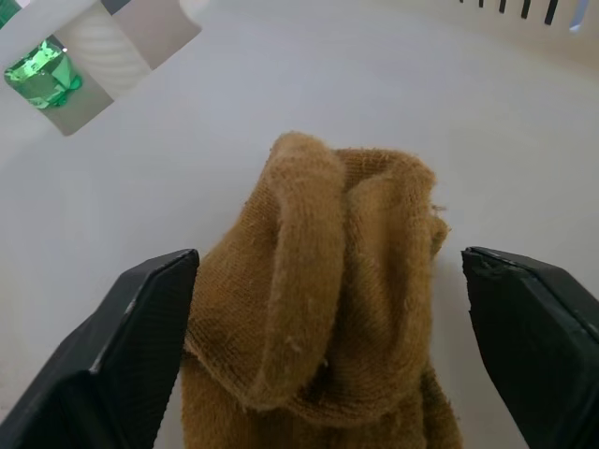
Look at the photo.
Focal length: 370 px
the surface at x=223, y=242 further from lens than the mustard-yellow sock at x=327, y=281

Yes

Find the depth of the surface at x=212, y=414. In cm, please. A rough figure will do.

Looks like 9 cm.

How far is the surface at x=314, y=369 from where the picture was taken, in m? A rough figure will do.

The depth is 0.07 m.

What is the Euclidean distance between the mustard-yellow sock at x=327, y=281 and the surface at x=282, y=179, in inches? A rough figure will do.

I get 1 in.

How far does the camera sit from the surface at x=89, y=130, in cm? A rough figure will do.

22 cm, roughly.

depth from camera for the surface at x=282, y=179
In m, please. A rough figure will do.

Looks like 0.09 m.

